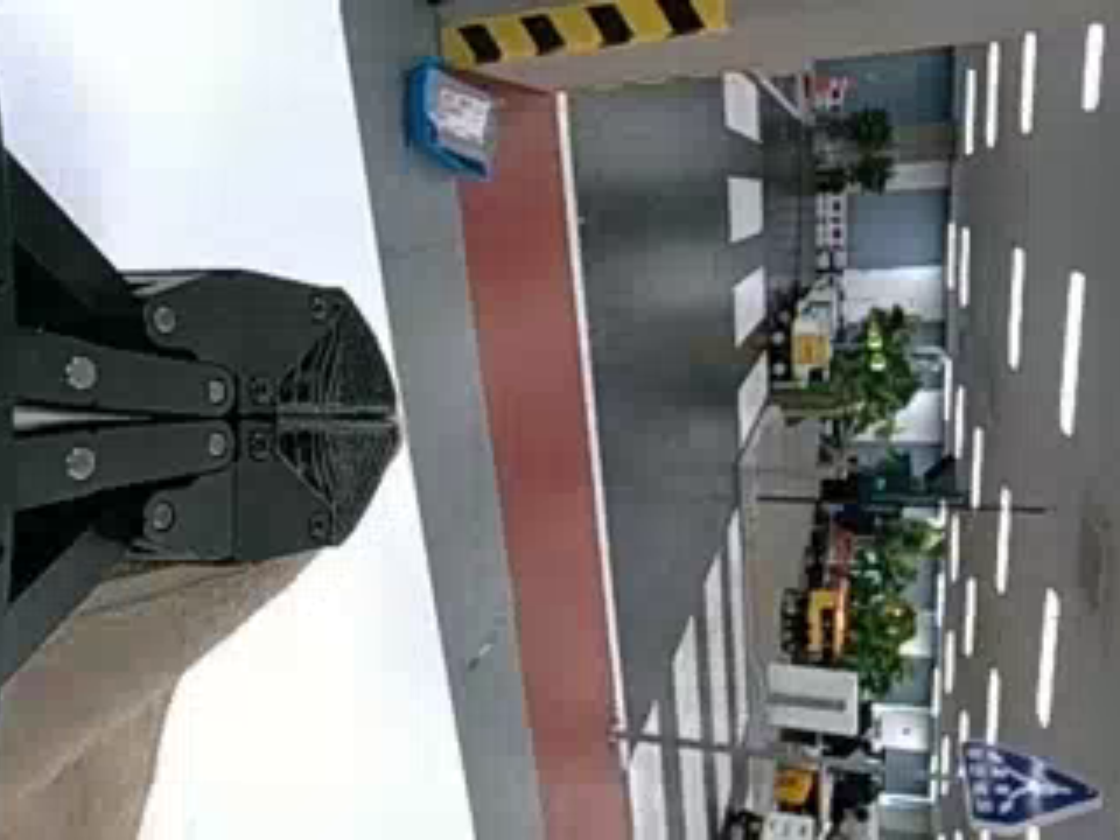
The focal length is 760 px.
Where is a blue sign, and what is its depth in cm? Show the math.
Pixel: (1027, 796)
Opposite edges: (967, 789), (1097, 789)
Span in the image = 1097 - 967 = 130 px
True span: about 48.9 cm
Distance = focal length * true span / span in the image = 760 * 48.9 / 130 = 285.9 cm
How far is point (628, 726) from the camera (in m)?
3.798
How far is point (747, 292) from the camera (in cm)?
753.2
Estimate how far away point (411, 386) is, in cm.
196.4
